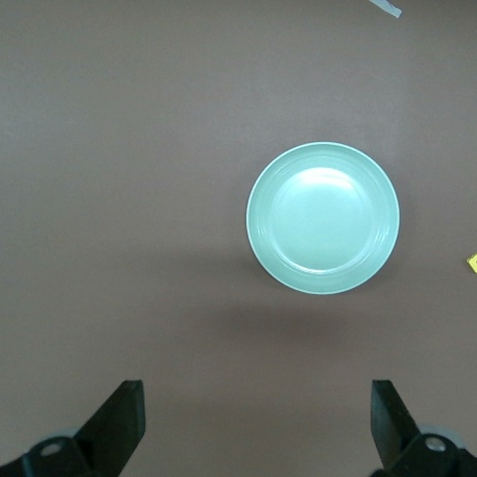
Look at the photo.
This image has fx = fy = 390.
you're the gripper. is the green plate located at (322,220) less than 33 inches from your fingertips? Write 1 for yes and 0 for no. 1
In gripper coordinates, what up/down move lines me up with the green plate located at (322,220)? up by 2.4 inches
